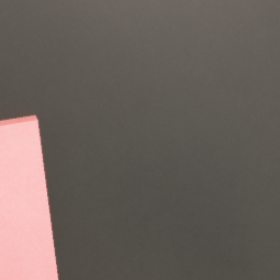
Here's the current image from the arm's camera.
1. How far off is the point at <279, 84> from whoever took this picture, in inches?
6.4 inches.
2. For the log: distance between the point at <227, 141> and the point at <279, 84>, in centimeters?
2.3 centimeters.
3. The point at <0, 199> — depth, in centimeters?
14.3 centimeters.
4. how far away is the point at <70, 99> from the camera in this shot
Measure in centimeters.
14.3 centimeters.
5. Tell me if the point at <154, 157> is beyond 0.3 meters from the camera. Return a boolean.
False
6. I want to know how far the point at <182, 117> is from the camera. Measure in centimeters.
15.6 centimeters.
